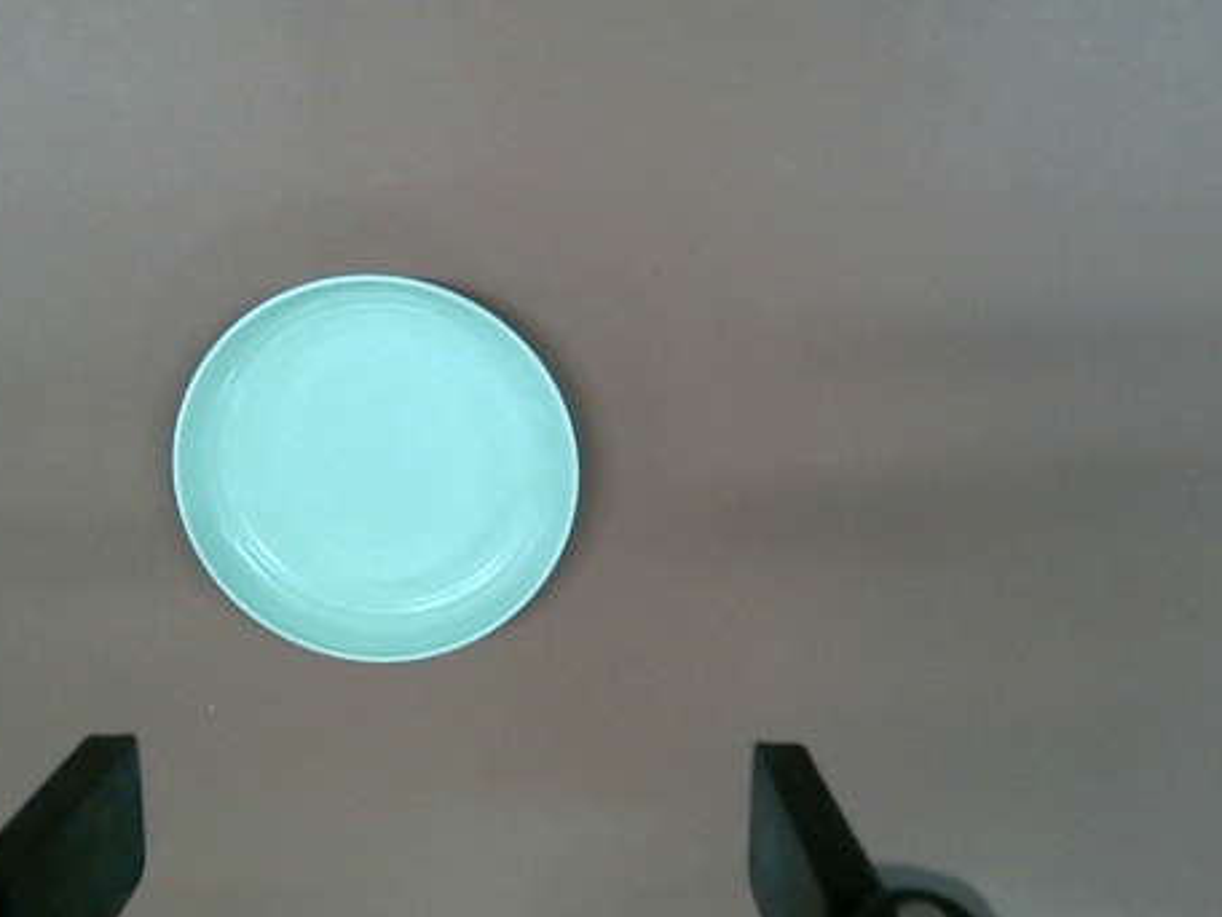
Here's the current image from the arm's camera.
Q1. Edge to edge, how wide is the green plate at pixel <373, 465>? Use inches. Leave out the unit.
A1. 7.9

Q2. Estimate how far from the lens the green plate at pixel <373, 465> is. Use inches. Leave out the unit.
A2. 20.8

